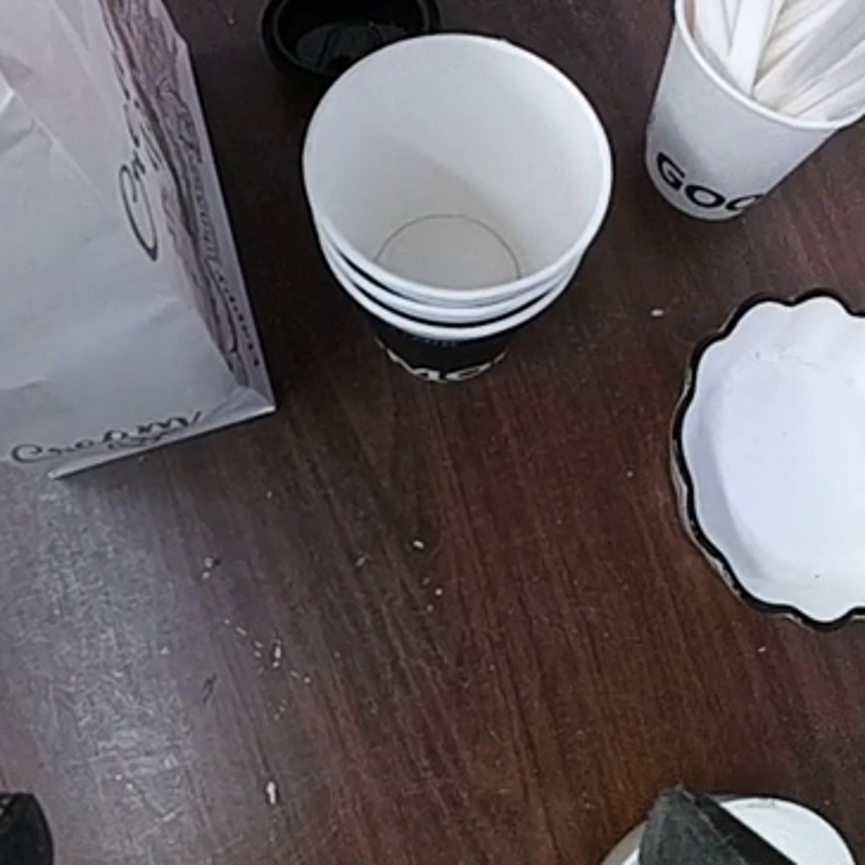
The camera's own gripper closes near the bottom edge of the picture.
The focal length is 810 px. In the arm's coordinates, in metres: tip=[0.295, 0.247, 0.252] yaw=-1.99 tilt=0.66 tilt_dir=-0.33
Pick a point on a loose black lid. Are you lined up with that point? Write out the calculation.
Loose black lid: at (345, 20)
Where the gripper would land if lowered vertically: (384, 690)
Gap right in the image ~ -0.009 m
Gap up in the image ~ 0.331 m
Image right, in the arm's axes = (cos(yaw), sin(yaw)) = (cos(-1.99), sin(-1.99)) = (-0.407, -0.913)
Image up, in the arm's axes = (-sin(yaw), cos(yaw)) = (0.913, -0.407)
Move = gap right * image right + gap up * image up = -0.009 * (-0.407, -0.913) + 0.331 * (0.913, -0.407) = (0.306, -0.127) m
Target = tip + move = (0.295, 0.247) + (0.306, -0.127) = (0.601, 0.120) m
Distance to move = sqrt(0.306**2 + (-0.127)**2) = 0.331 m
Lined up (within 0.02 m)? 0.331 >= 0.02, so no
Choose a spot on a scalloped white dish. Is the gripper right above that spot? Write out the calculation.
Scalloped white dish: at (816, 450)
Where the gripper would land if lowered vertically: (384, 690)
Gap right in the image ~ 0.198 m
Gap up in the image ~ 0.093 m
Image right, in the arm's axes = (cos(yaw), sin(yaw)) = (cos(-1.99), sin(-1.99)) = (-0.407, -0.913)
Image up, in the arm's axes = (-sin(yaw), cos(yaw)) = (0.913, -0.407)
Move = gap right * image right + gap up * image up = 0.198 * (-0.407, -0.913) + 0.093 * (0.913, -0.407) = (0.004, -0.219) m
Target = tip + move = (0.295, 0.247) + (0.004, -0.219) = (0.299, 0.028) m
Distance to move = sqrt(0.004**2 + (-0.219)**2) = 0.219 m
Lined up (within 0.02 m)? 0.219 >= 0.02, so no
